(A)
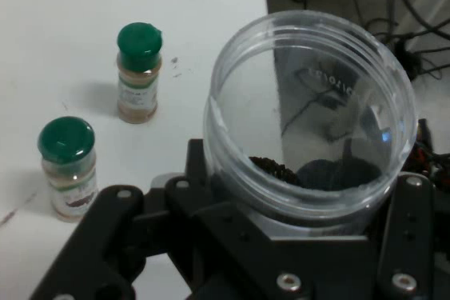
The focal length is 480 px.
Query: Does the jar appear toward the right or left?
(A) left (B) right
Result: (A) left
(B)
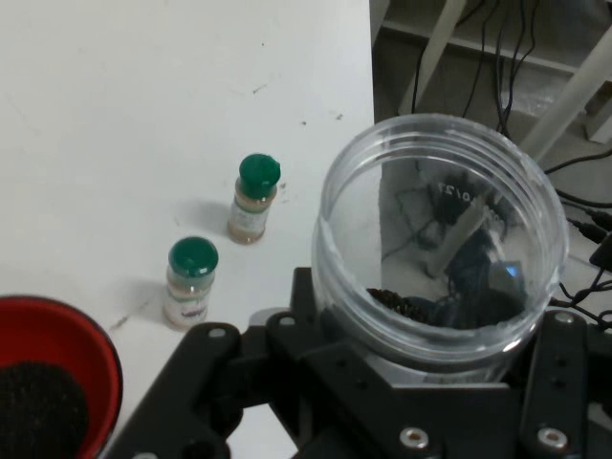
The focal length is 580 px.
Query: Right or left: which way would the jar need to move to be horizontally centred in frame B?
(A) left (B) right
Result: (B) right
